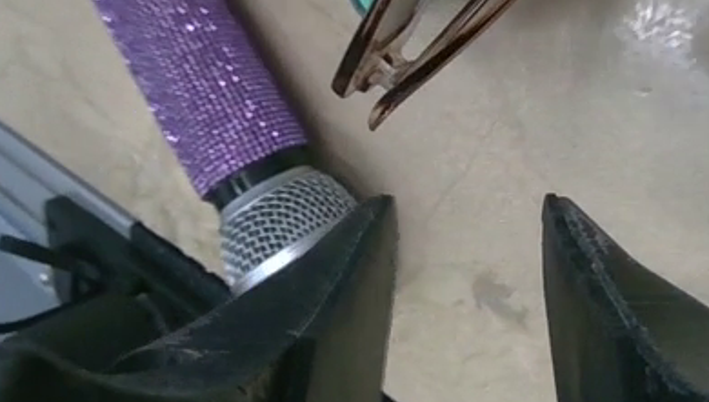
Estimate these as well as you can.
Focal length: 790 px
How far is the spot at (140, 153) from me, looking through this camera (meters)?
Close to 0.382 meters.
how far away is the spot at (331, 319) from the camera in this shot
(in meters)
About 0.090 meters.
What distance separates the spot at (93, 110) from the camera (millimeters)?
Roughly 400 millimeters from the viewpoint.
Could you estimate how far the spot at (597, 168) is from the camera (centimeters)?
Around 20.7 centimeters.
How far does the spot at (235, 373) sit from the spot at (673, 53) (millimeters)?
Approximately 146 millimeters.
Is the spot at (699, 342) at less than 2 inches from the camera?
No.
